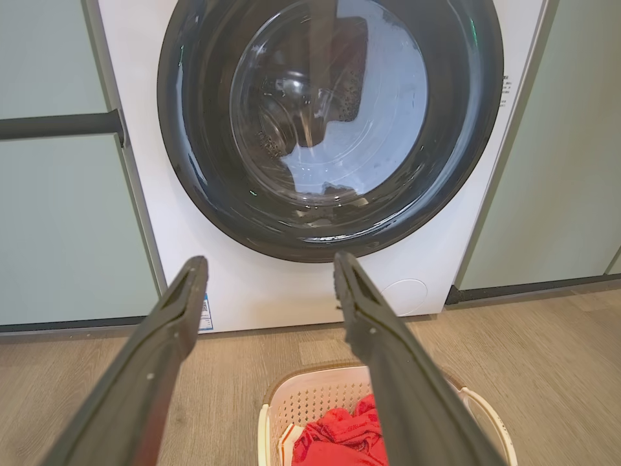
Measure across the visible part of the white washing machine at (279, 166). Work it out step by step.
Actual size ≈ 60.5 cm
Endpoints: (136, 166), (494, 166)
Apparent size = 494 − 136 = 358 px
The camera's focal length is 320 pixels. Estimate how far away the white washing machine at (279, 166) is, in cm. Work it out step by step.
Distance from the camera = focal length × actual size / apparent size = 320 × 60.5 / 358 = 54.1 cm
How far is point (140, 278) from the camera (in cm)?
61.9
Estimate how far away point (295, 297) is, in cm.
66.5
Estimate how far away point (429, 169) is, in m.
0.512
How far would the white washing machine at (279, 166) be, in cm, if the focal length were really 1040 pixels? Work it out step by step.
Distance from the camera = focal length × actual size / apparent size = 1040 × 60.5 / 358 = 175.8 cm
